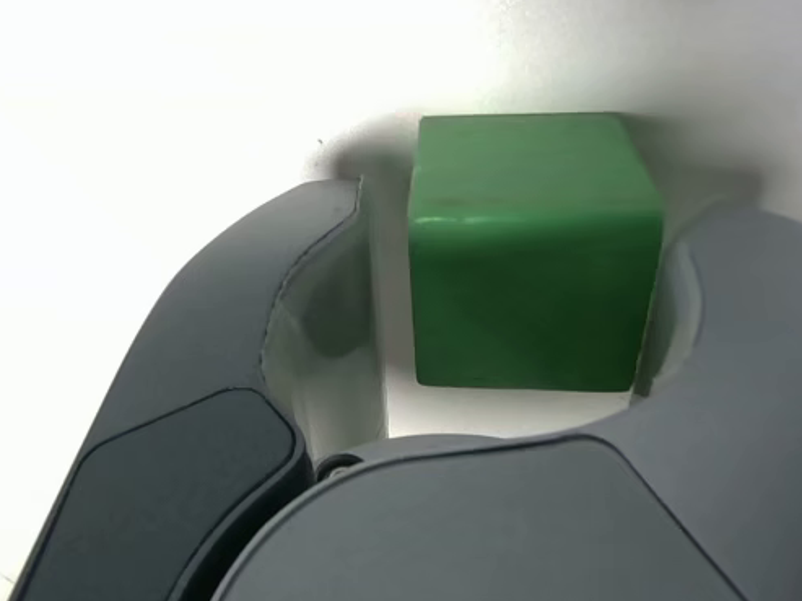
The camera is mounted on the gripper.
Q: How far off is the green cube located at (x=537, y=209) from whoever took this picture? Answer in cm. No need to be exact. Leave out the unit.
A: 10
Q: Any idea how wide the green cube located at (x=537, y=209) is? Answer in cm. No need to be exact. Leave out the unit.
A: 4
